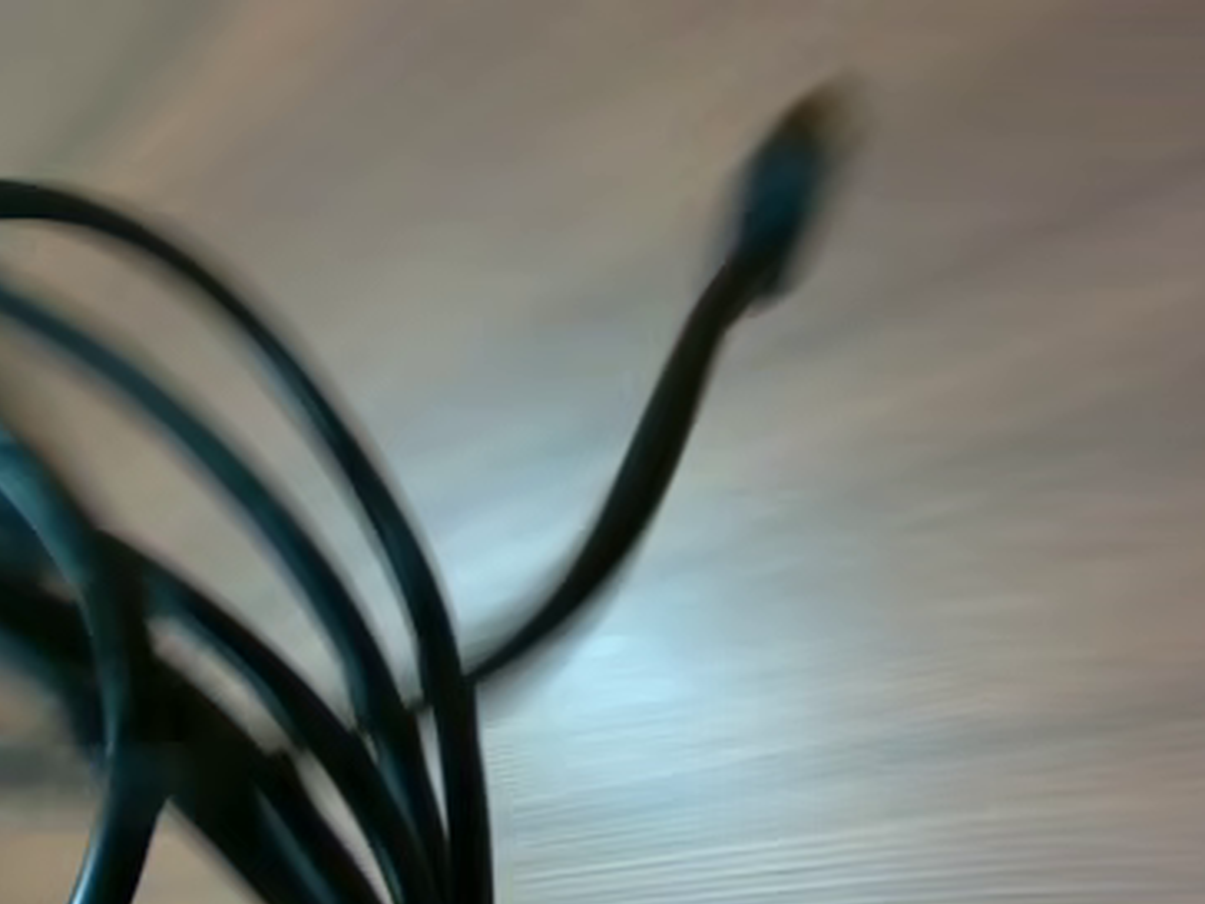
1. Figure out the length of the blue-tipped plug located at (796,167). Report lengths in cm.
4.6 cm.
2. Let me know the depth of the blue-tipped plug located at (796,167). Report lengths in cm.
26.7 cm.
